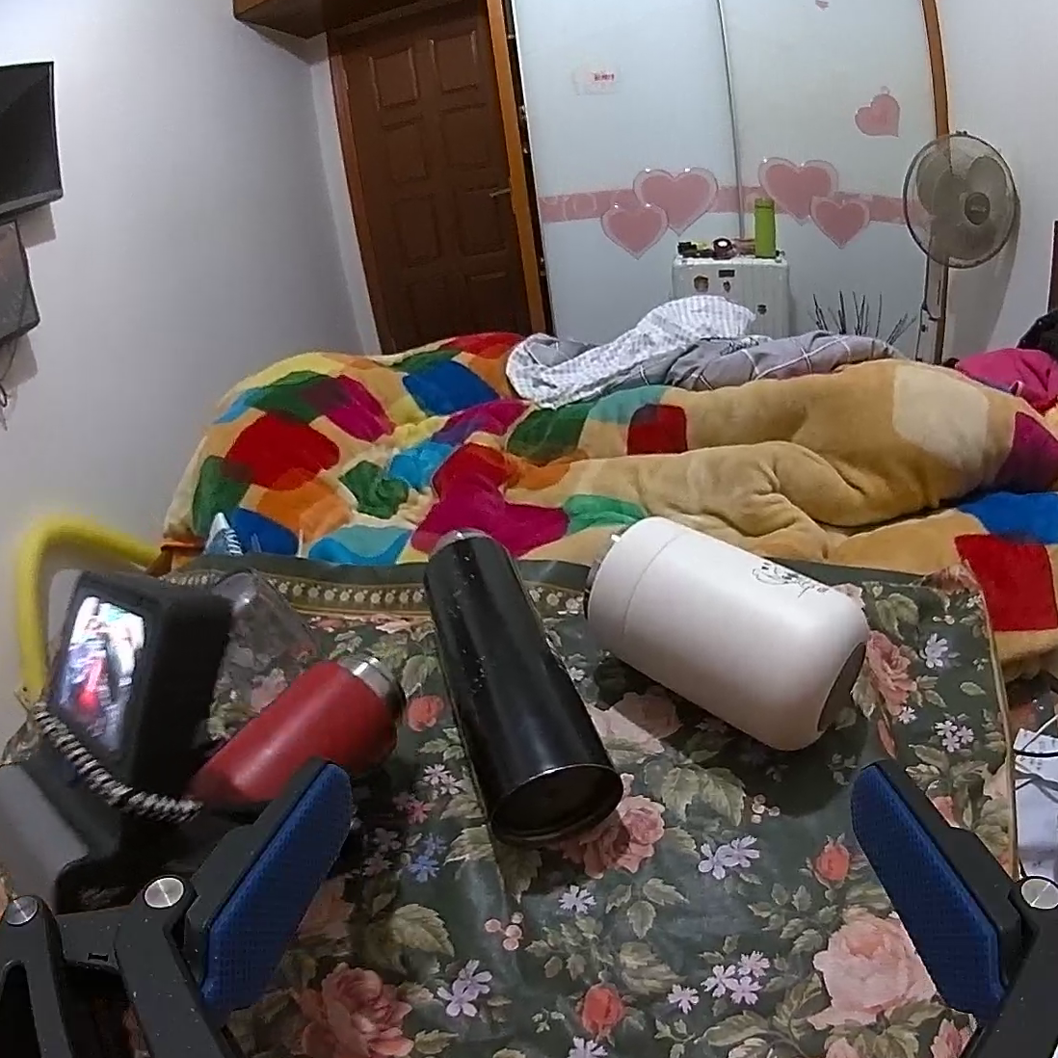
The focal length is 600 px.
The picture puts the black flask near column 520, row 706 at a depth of 263 mm.
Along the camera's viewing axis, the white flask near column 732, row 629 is 267 mm out.
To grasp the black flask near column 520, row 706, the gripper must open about 60 mm.
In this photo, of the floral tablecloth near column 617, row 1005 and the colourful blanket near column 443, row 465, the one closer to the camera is the floral tablecloth.
